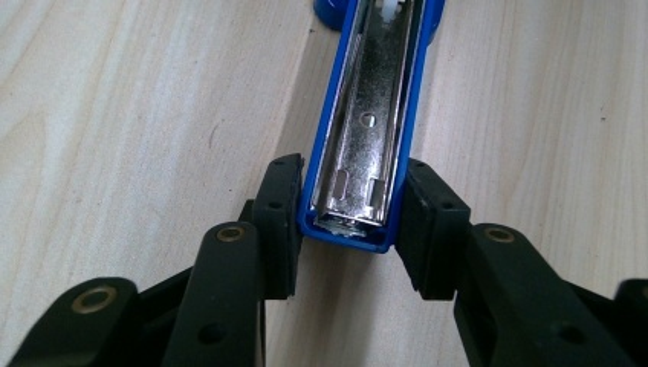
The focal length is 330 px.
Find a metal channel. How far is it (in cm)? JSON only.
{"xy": [353, 184], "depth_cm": 8.4}
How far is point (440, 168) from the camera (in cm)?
12.5
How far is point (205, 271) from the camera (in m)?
0.061
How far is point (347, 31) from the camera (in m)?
0.089
